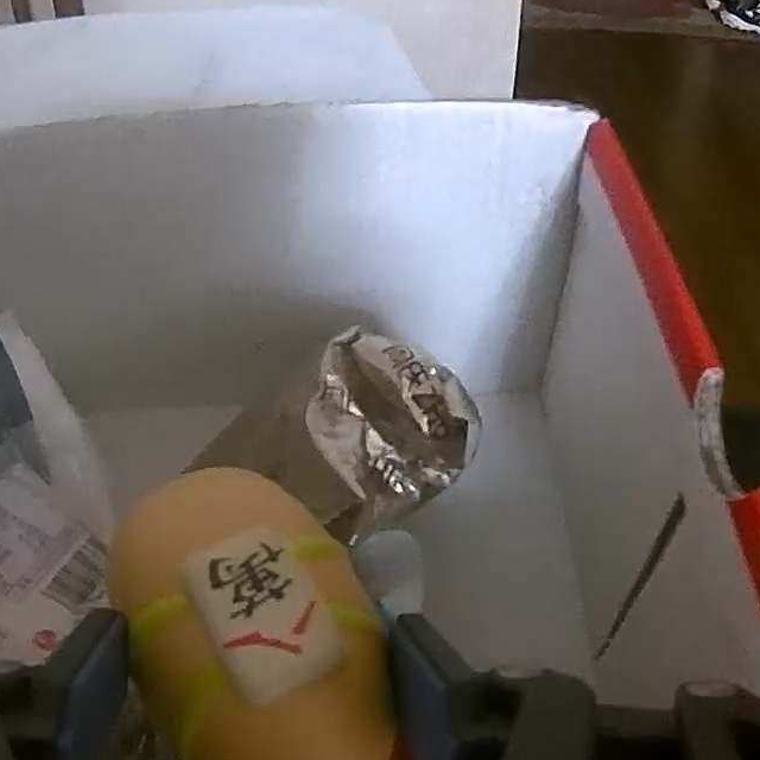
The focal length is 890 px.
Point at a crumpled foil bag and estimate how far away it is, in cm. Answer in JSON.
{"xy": [388, 410], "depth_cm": 20.4}
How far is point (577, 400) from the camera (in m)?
0.24
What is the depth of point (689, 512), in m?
0.16
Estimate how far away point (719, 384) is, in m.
0.15
